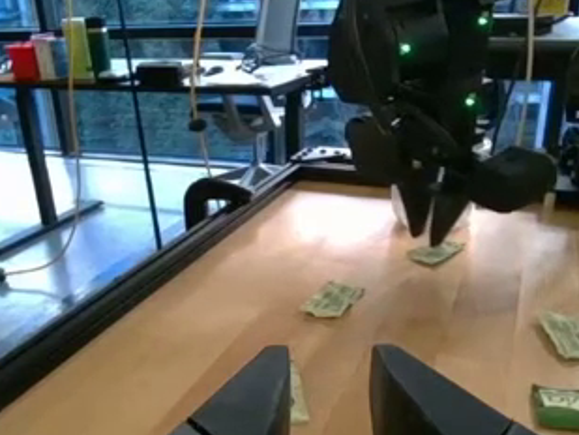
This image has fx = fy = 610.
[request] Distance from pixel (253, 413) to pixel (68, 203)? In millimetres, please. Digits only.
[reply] 3674
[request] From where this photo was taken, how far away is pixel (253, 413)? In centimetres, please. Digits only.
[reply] 7.4
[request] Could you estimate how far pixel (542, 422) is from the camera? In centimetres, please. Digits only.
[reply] 34.7
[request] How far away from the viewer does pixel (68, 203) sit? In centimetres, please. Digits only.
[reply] 351.6
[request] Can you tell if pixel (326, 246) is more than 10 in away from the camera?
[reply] yep
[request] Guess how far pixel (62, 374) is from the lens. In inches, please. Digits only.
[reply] 15.8
